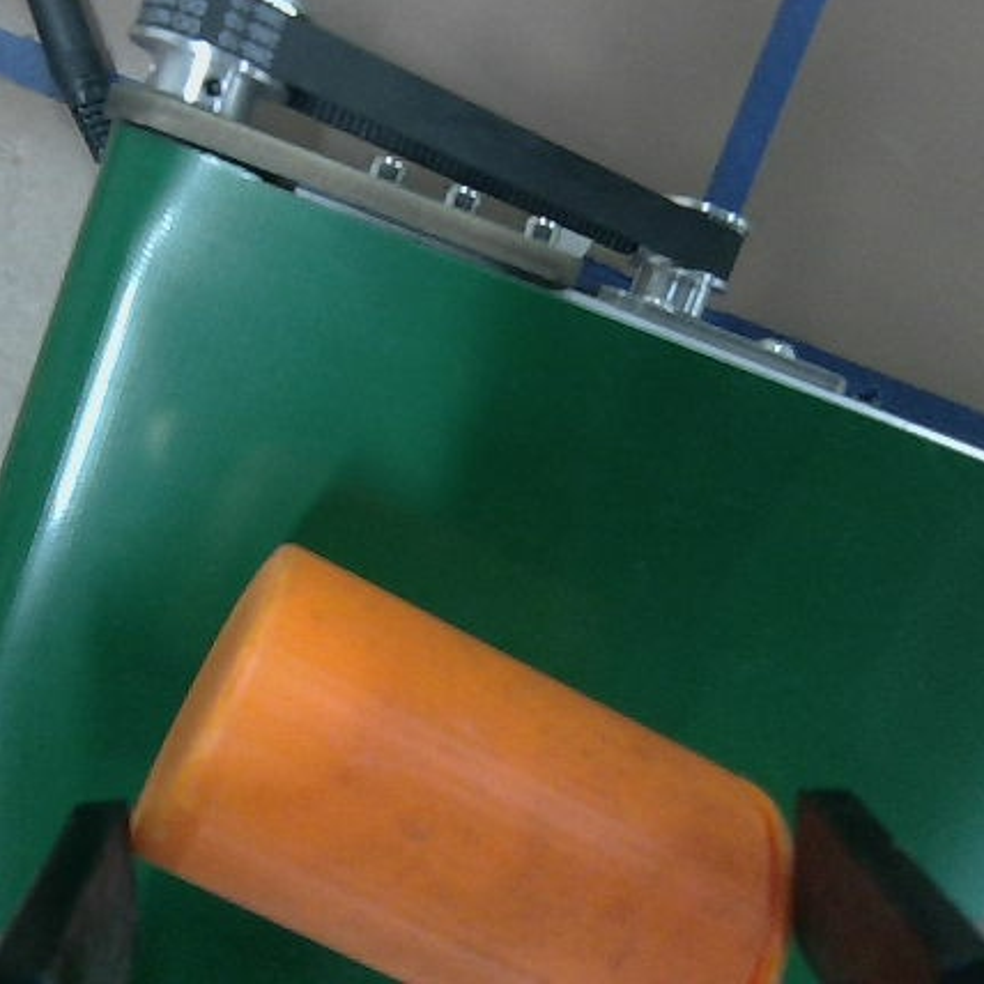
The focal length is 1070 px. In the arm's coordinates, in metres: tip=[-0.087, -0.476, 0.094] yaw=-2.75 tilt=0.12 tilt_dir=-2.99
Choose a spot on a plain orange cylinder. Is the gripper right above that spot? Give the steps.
Plain orange cylinder: at (369, 778)
Where the gripper would land: (454, 818)
Error right in the picture ~ -0.014 m
Error up in the picture ~ 0.018 m
Picture right, in the arm's axes = (cos(yaw), sin(yaw)) = (cos(-2.75), sin(-2.75)) = (-0.924, -0.382)
Picture up, in the arm's axes = (-sin(yaw), cos(yaw)) = (0.382, -0.924)
Move = error right * picture right + error up * picture up = -0.014 * (-0.924, -0.382) + 0.018 * (0.382, -0.924) = (0.020, -0.011) m
Goal = tip + move = (-0.087, -0.476) + (0.020, -0.011) = (-0.067, -0.487) m
Length of the move = sqrt(0.020**2 + (-0.011)**2) = 0.023 m
Lined up (within 0.02 m)? 0.023 >= 0.02, so no
